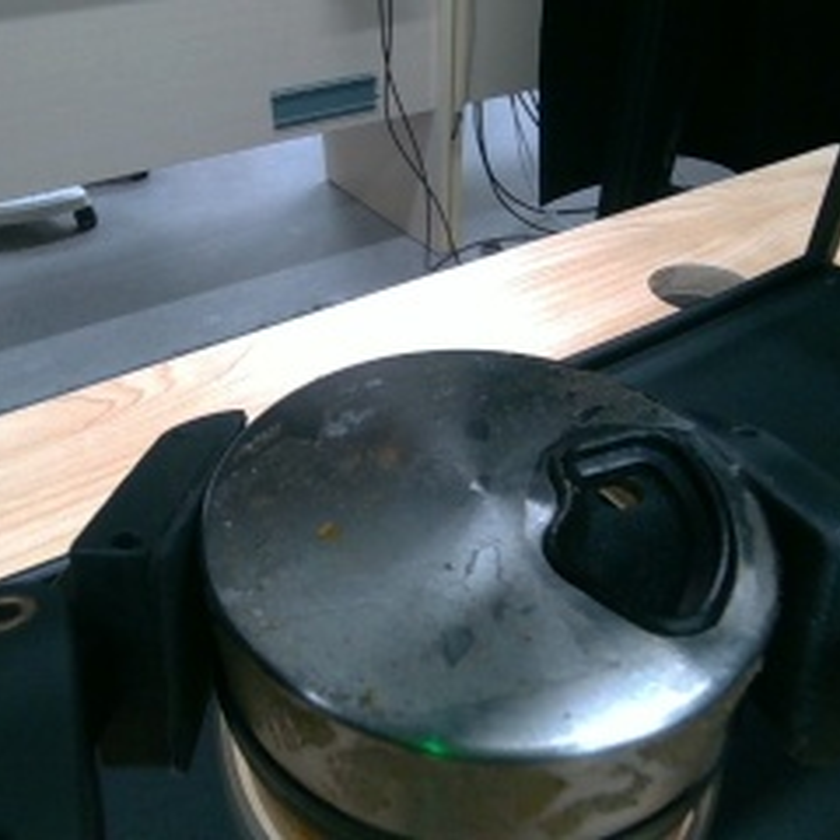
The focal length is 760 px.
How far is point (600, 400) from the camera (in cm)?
9.4
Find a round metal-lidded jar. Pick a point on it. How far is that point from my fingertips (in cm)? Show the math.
Where the fingertips would meet: at (442, 471), depth ≈ 11.4 cm
Round metal-lidded jar: at (488, 558), depth ≈ 7.3 cm
Forward = object depth − fingertip depth = 7.3 − 11.4 = -4.1 cm
Right of the fingertips ≈ 0.1 cm
Down from the fingertips ≈ 0.6 cm
Straight-line distance = √(forward² + right² + down²) = √((-4.1)² + 0.1² + 0.6²) = 4.1 cm
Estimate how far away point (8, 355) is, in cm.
150.8
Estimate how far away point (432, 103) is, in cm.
148.9
